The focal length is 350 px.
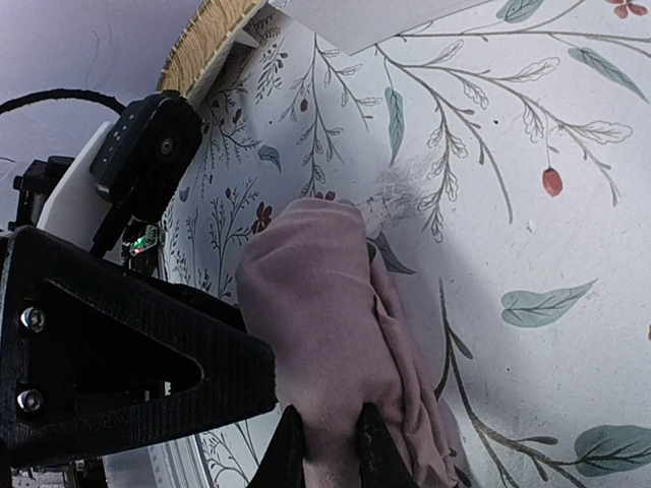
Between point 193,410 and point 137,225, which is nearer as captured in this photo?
point 193,410

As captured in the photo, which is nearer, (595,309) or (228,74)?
(595,309)

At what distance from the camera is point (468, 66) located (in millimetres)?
104

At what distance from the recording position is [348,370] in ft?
0.289

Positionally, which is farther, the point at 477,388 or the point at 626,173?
the point at 477,388

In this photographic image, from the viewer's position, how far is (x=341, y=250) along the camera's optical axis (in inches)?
4.32

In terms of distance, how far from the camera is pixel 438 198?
107 millimetres

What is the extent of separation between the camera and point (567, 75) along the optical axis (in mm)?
78

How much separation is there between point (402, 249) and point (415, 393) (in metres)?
0.047

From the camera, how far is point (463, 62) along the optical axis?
10.6 cm

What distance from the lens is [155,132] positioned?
125 mm

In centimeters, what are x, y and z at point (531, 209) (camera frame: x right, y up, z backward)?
(5.6, 0.9, -8.4)

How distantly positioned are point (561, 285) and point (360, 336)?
2.25 inches

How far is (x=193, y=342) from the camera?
0.067m

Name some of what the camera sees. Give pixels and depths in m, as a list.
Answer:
- roll (316, 305): 0.098 m

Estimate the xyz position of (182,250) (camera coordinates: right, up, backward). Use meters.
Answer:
(-0.114, -0.007, -0.258)

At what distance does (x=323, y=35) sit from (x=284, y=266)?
0.352 ft

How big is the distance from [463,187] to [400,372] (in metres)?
0.059
